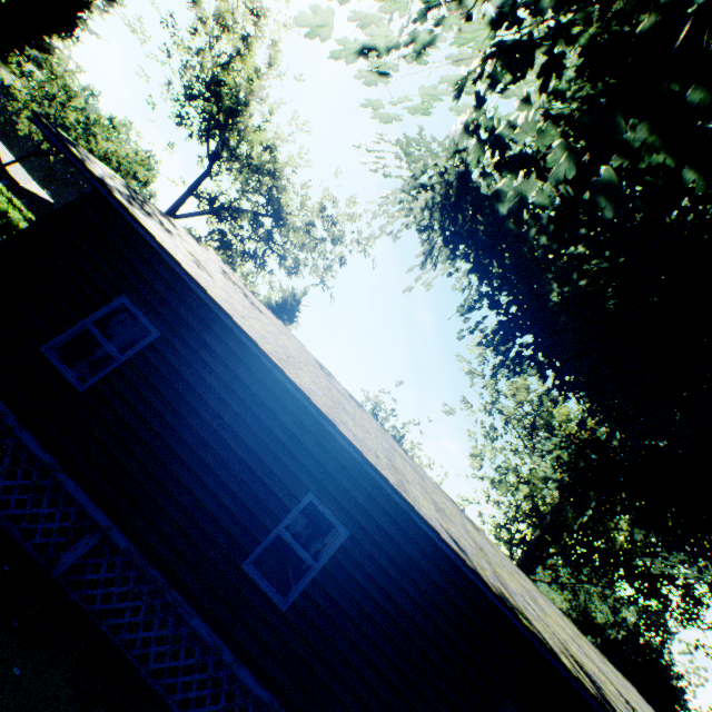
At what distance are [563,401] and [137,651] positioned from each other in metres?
11.5

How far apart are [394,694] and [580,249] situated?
8.33 m

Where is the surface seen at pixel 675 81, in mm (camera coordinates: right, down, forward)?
(3334, -2859, 3711)

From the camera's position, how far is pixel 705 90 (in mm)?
3488

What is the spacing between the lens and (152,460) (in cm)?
602

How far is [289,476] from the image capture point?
6441 millimetres

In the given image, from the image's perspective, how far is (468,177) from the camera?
854cm

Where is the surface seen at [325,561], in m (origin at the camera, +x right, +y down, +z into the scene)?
(-0.53, 3.57, 6.20)

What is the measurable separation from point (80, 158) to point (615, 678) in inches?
677

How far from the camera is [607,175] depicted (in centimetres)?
568

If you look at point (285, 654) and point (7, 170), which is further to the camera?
point (7, 170)

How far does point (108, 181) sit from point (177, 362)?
3294 mm

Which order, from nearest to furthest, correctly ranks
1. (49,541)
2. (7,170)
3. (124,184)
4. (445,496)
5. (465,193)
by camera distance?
(49,541) < (124,184) < (465,193) < (445,496) < (7,170)

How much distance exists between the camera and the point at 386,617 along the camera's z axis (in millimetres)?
6199

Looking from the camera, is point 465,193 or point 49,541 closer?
point 49,541

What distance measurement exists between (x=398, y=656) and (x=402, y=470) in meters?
3.14

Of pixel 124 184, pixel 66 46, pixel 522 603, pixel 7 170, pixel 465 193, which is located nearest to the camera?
pixel 522 603

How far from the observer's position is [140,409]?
6.18 meters

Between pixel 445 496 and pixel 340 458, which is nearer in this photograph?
pixel 340 458

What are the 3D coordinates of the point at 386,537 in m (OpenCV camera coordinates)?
(0.56, 3.35, 6.55)

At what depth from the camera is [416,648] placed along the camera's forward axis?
20.3 feet

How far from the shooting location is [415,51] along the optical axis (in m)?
5.97

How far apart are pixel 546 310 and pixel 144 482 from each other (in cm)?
759
